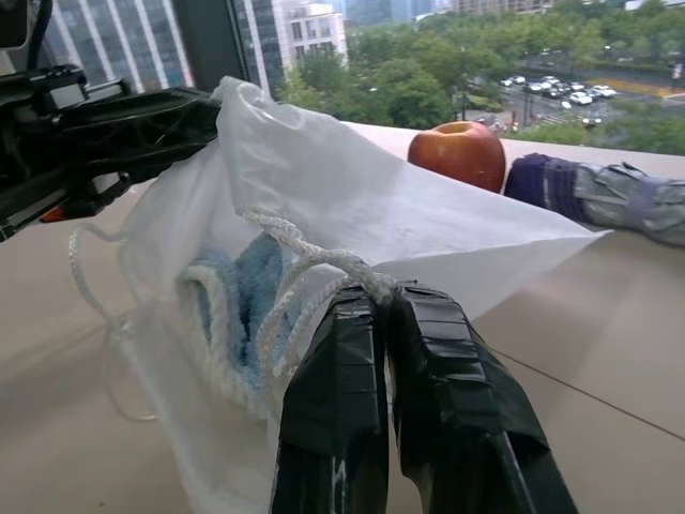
<question>Along the camera's optical axis, how much farther is the point at <317, 144> than the point at <386, 306>?</question>
<answer>7.4 centimeters.</answer>
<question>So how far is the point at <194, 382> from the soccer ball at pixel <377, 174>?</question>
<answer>No soccer ball in this image.</answer>
<question>Where in the image can you see a drawstring?</question>
<answer><305, 258></answer>
